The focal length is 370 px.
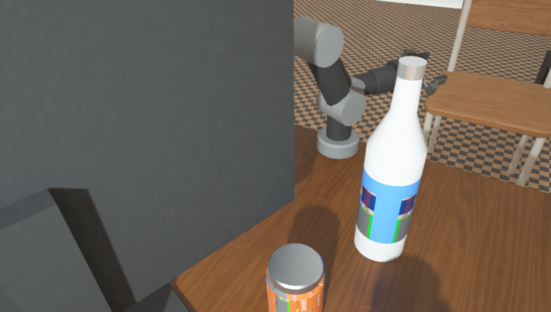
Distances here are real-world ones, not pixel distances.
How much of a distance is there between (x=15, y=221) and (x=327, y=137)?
0.601 metres

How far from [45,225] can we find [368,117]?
2.178 meters

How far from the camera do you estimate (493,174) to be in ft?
6.007

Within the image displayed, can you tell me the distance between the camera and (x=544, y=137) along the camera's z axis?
130.7 cm

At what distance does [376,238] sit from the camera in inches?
21.30

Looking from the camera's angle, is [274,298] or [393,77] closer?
[274,298]

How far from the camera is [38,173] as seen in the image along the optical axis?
285 mm

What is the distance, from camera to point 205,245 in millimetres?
452

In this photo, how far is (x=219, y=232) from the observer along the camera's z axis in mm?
459

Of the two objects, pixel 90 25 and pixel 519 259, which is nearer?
pixel 90 25

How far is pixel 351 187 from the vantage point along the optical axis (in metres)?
0.705

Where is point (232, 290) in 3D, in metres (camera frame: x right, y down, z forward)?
(-0.062, 0.192, 0.533)

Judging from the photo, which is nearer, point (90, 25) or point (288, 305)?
point (90, 25)

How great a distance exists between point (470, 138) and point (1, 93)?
2.240 metres

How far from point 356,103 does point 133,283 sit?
1.640ft

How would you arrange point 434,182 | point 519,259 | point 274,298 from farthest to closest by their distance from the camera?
point 434,182, point 519,259, point 274,298

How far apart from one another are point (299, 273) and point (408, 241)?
0.249 m

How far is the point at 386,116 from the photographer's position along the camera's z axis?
46.2 cm

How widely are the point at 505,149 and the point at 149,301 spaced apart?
2048 mm

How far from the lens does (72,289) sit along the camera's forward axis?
31.9 centimetres

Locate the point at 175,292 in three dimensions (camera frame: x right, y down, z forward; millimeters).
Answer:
(-141, 191, 524)

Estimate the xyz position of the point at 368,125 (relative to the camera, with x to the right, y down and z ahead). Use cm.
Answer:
(55.6, -18.0, 223.3)

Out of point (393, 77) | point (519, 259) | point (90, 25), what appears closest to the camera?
point (90, 25)
